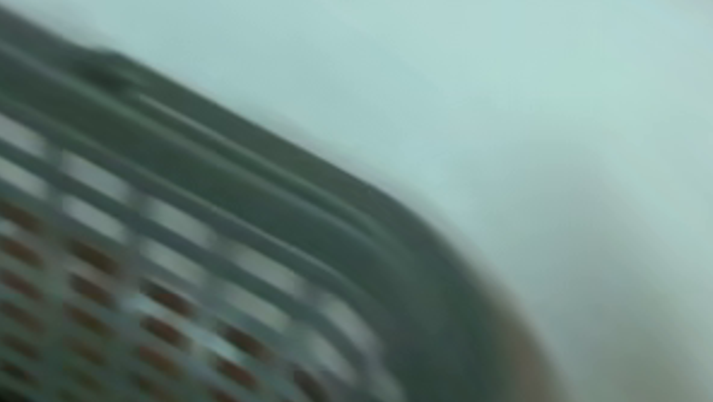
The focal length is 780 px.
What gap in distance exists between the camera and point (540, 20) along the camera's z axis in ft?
1.08

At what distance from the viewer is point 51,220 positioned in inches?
12.60

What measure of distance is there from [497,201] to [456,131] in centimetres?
4.2

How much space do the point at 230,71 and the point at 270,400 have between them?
0.19m

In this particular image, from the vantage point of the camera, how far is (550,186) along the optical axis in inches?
14.64

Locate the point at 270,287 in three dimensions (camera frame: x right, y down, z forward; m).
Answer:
(-0.030, 0.032, 0.288)

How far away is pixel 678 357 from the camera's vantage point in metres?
0.39

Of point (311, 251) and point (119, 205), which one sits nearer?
point (311, 251)

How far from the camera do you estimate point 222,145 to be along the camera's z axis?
0.925ft

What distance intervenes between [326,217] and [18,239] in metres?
0.14

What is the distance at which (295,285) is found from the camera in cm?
28.2

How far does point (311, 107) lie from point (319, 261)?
0.15m

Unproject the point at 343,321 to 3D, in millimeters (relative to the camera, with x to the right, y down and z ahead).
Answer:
(-4, 42, 275)

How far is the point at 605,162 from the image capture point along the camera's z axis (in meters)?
0.35

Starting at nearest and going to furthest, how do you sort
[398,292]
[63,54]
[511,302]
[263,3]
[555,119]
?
[398,292], [63,54], [555,119], [263,3], [511,302]

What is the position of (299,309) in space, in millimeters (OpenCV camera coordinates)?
(-20, 40, 285)

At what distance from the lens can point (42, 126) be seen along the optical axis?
29.9cm

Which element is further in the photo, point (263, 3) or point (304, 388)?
point (263, 3)

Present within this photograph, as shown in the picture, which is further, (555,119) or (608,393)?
(608,393)

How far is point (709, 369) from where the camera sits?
0.39 metres

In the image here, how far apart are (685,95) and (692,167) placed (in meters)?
0.03

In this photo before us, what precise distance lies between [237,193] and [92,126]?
0.06 meters

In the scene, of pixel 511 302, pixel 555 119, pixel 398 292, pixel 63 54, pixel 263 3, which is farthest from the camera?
pixel 511 302
